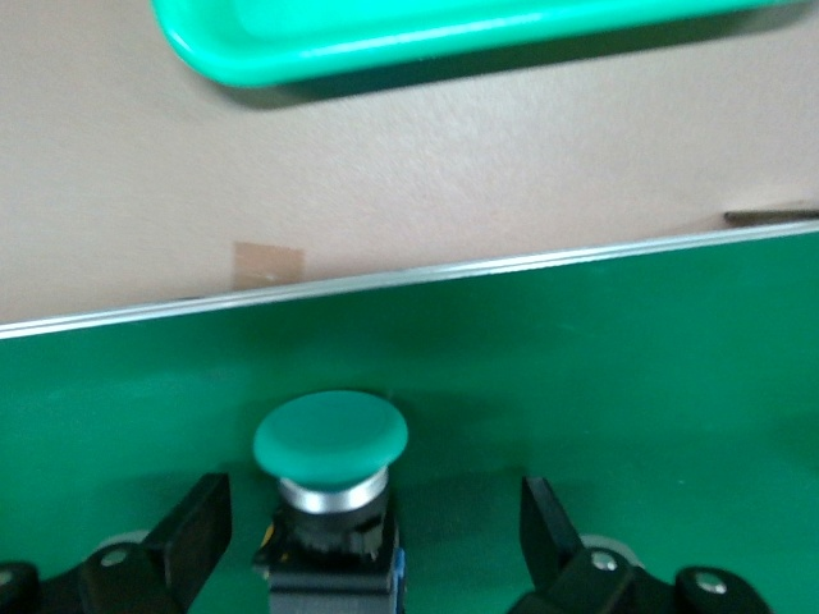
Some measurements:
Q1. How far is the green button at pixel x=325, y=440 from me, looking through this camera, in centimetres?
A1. 12.9 cm.

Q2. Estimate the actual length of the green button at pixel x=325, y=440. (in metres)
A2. 0.040 m.

